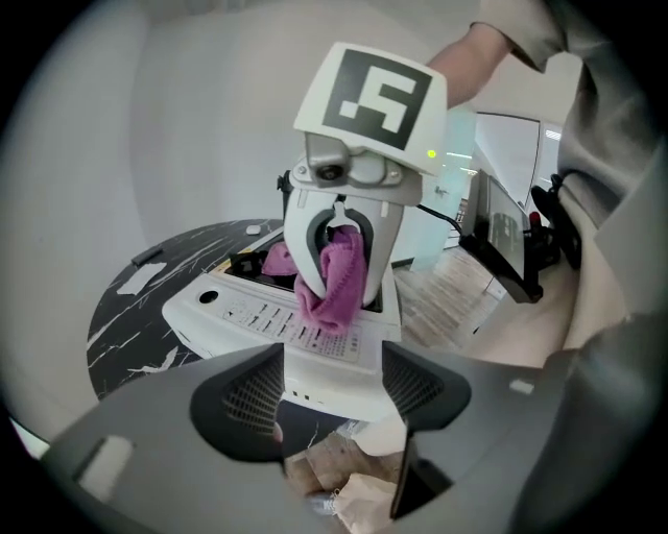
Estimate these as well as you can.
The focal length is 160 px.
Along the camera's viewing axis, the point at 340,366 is 4.3in out.
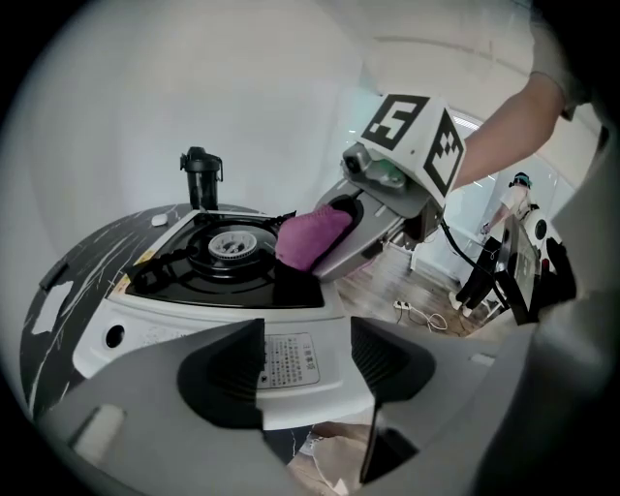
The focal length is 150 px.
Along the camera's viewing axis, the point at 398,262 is 78.4in out.
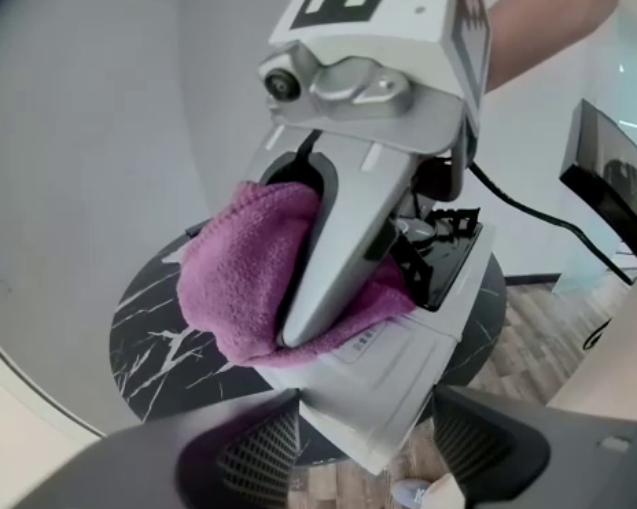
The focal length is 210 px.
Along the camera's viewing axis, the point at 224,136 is 37.2in out.
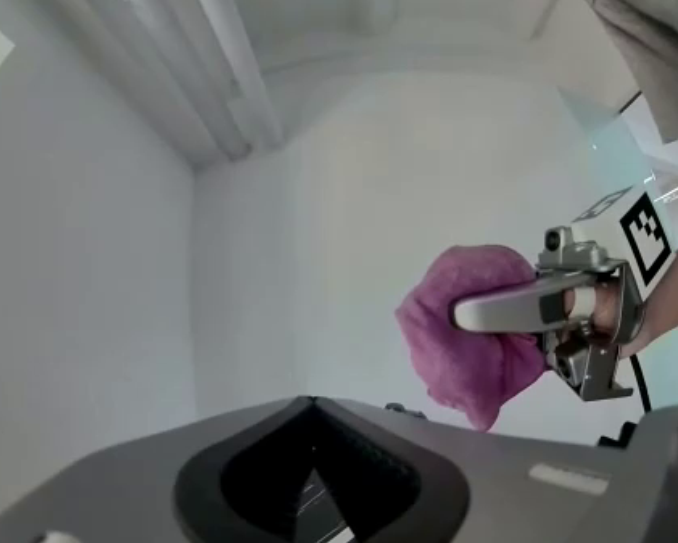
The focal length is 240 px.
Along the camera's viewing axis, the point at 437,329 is 6.8in out.
